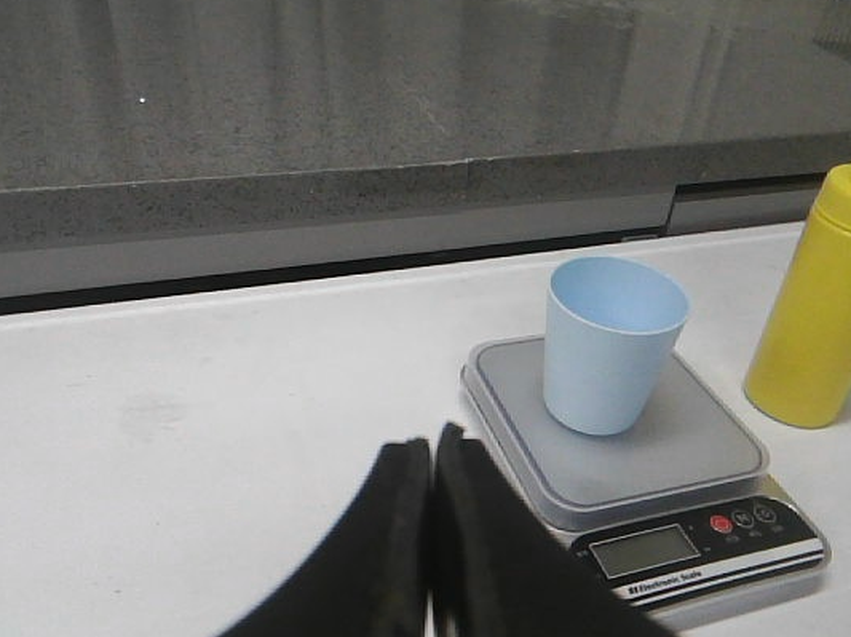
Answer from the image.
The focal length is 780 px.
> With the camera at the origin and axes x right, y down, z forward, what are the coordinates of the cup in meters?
0.107, 0.000, 0.454
